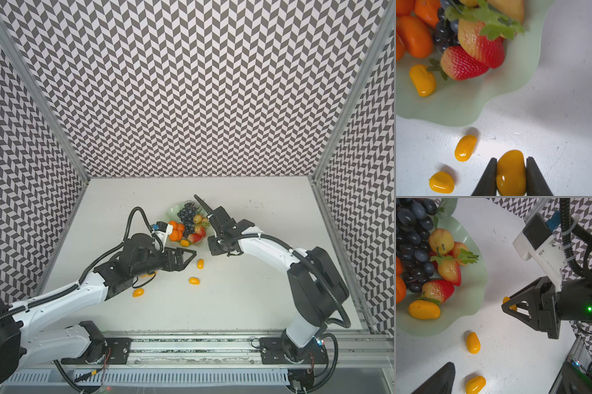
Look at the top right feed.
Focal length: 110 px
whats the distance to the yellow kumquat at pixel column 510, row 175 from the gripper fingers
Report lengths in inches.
0.7 inches

